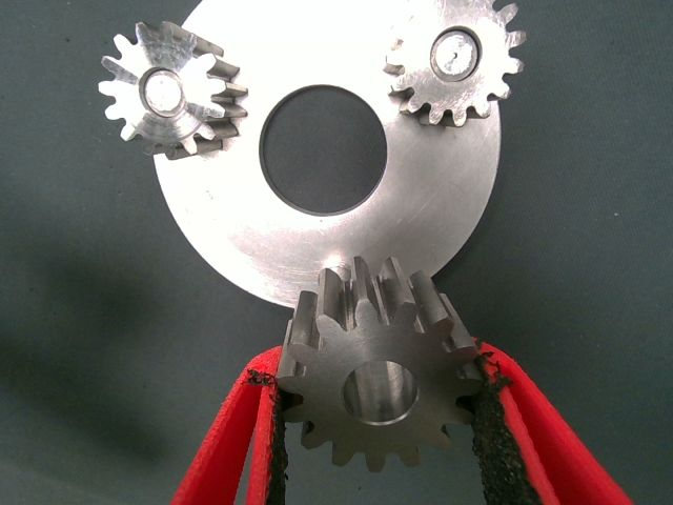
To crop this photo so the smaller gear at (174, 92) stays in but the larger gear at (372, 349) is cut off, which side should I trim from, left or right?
right
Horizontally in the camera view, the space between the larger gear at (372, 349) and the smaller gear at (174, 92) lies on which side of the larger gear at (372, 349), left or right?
left
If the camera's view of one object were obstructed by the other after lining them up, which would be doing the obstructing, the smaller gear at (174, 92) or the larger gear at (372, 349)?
the larger gear
